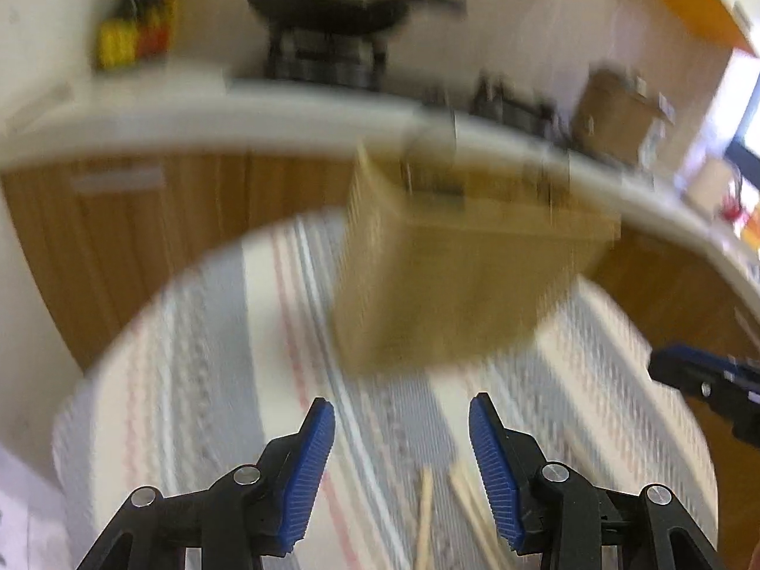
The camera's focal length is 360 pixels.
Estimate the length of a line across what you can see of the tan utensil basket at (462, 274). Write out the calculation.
Physical size ≈ 15.1 cm
Opposite edges: (461, 364), (491, 169)
Size in the image = √((491 − 461)² + (364 − 169)²) = 197 px
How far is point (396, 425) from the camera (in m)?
0.24
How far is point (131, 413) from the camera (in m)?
0.18
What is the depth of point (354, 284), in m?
0.22
